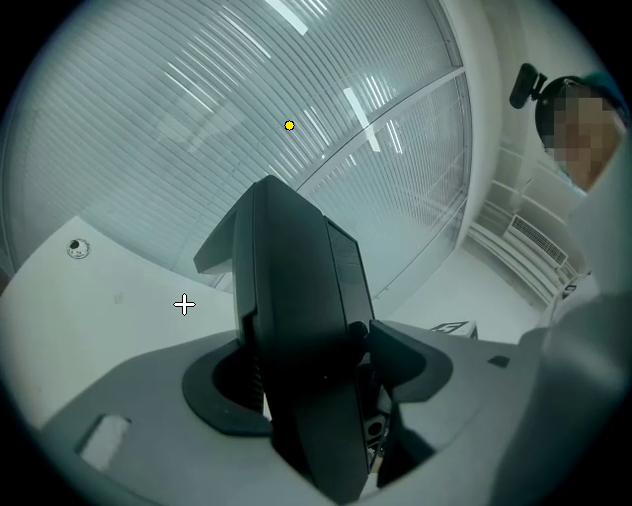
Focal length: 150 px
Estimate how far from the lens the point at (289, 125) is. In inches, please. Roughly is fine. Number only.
12
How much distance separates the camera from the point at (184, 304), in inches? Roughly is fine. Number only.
12
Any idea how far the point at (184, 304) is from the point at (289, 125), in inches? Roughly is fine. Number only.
22
